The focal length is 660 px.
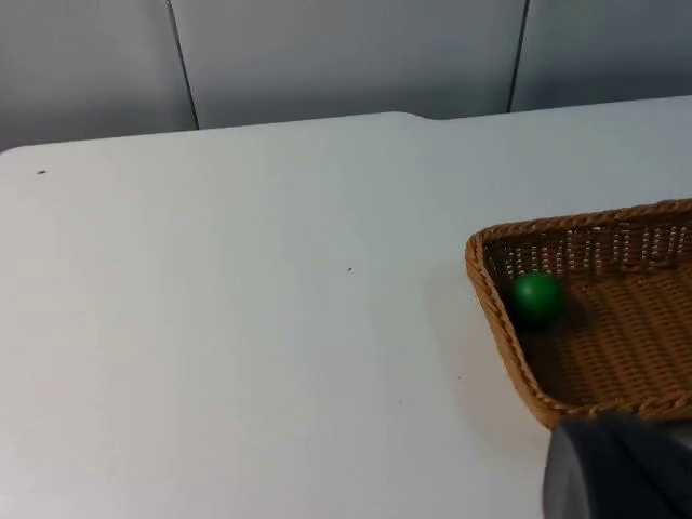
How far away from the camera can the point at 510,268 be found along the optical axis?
57.5 cm

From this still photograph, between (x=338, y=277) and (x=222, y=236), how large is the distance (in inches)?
5.29

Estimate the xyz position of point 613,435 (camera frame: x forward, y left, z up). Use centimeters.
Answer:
(10.8, -4.3, -2.7)

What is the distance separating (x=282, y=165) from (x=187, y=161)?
111 millimetres

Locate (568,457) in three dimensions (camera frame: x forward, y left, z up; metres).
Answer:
(0.109, -0.035, -0.030)

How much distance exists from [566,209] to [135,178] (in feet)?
1.521

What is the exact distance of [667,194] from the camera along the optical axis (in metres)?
0.678

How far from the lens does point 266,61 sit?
0.795m

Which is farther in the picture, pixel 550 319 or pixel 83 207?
pixel 83 207

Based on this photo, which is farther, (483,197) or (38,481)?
(483,197)

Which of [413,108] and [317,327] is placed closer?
[317,327]

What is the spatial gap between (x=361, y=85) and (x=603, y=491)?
78.5 centimetres

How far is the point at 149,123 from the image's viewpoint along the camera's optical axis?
33.28 inches

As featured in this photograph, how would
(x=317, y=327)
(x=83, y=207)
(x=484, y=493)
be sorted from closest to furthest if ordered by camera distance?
(x=484, y=493) < (x=317, y=327) < (x=83, y=207)

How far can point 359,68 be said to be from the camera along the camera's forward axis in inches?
31.96

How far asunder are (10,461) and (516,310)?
40.8 centimetres

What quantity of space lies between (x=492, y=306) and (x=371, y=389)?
116mm

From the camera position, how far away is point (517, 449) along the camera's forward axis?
486 millimetres

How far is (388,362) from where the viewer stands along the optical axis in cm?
54.6

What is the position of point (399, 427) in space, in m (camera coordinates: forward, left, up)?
(0.502, -0.037, -0.118)

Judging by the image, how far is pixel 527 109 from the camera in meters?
0.875

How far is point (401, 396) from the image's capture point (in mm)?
522

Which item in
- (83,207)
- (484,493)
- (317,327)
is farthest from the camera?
(83,207)
